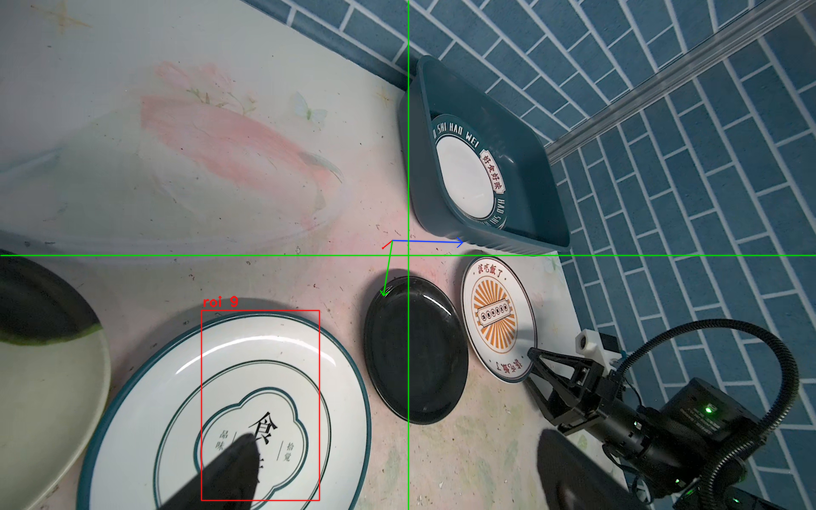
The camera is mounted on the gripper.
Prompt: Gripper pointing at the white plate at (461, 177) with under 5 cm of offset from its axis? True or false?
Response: false

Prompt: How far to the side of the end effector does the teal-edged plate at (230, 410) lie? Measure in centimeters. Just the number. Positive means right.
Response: -12.3

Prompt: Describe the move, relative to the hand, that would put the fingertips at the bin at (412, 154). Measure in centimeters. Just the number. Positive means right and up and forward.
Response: [+2.6, +5.5, +35.6]

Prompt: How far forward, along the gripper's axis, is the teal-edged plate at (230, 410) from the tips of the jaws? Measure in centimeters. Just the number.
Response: 9.1

